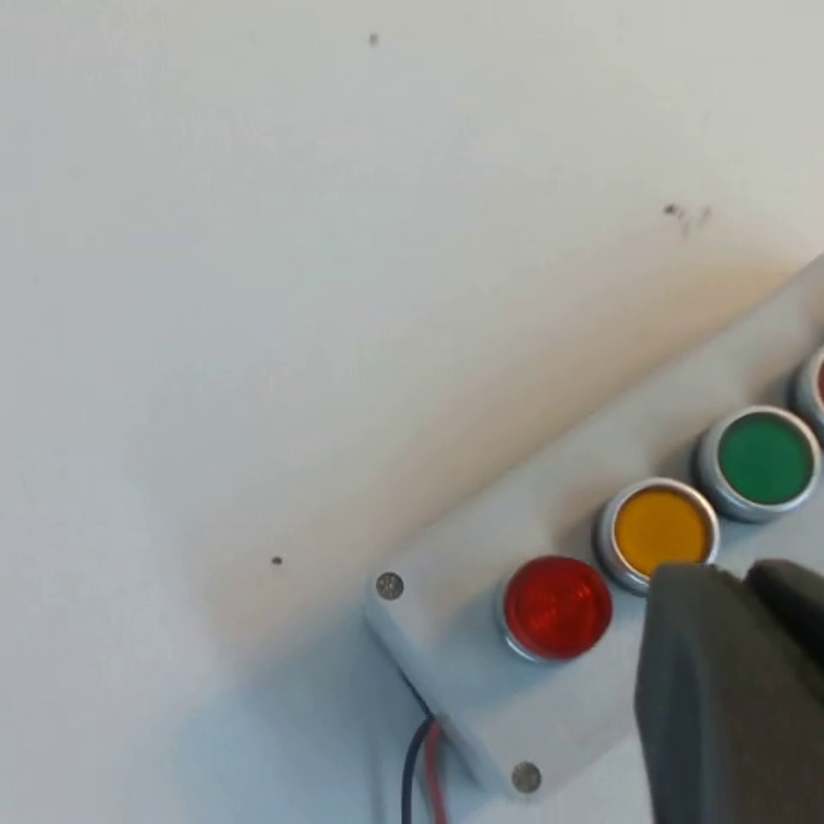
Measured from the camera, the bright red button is 25 cm away.
